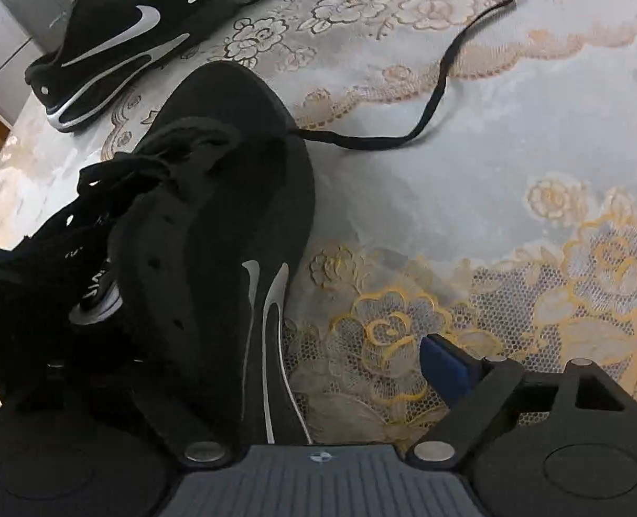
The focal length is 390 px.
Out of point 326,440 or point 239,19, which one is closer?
point 326,440

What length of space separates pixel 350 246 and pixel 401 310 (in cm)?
4.4

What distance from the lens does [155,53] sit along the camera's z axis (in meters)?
0.353

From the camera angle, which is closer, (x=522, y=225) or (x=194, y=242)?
(x=194, y=242)

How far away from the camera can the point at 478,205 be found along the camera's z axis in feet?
0.616

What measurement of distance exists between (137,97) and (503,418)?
16.58 inches

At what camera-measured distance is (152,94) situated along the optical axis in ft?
1.147

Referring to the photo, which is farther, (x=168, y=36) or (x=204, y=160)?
(x=168, y=36)

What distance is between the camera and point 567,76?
201 mm

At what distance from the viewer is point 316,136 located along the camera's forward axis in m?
0.240

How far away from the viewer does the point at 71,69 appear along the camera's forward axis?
0.316 m

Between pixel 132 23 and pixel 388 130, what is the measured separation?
0.989ft

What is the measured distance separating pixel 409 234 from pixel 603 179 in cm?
11.5

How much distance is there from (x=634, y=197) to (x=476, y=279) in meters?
0.104

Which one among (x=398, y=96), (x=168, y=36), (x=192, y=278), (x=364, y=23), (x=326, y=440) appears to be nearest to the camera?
(x=192, y=278)

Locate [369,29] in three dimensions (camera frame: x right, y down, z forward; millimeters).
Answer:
(42, -187, 280)

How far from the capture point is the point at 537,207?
0.577 ft

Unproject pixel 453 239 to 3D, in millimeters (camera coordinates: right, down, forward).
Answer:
(66, -9, 185)

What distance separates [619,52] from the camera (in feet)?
0.636

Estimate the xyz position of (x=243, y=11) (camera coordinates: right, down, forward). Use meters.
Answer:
(-0.085, -0.275, 0.370)

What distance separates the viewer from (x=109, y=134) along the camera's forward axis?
0.345 meters

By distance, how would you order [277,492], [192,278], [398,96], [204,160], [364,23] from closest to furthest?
[277,492] < [192,278] < [204,160] < [398,96] < [364,23]

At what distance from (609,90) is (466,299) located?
0.176 m
